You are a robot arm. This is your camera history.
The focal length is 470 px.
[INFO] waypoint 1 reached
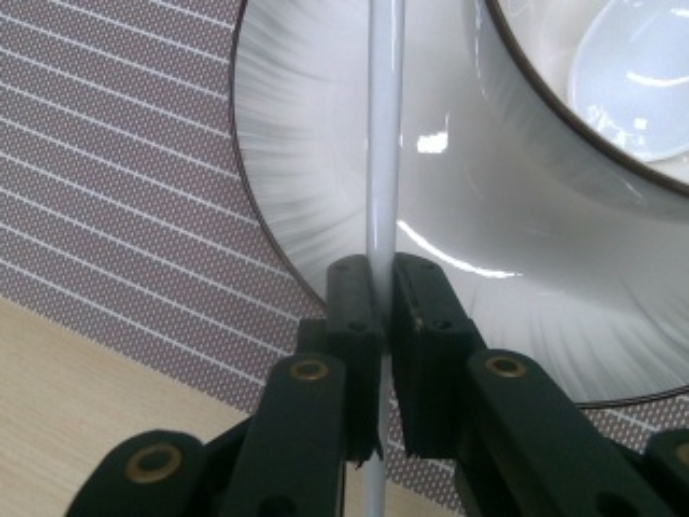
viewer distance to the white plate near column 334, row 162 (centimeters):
16
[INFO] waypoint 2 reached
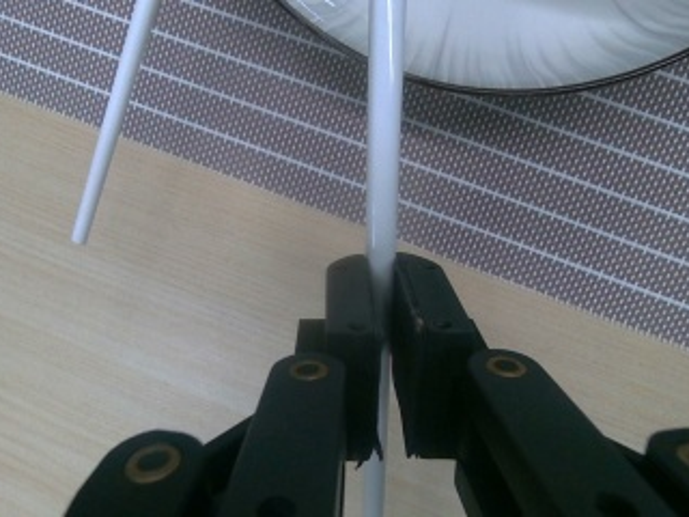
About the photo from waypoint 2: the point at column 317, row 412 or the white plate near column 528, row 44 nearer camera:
point at column 317, row 412
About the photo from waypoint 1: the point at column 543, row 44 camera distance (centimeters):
14
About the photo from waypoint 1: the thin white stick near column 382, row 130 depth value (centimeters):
9
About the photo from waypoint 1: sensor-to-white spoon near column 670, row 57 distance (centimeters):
12
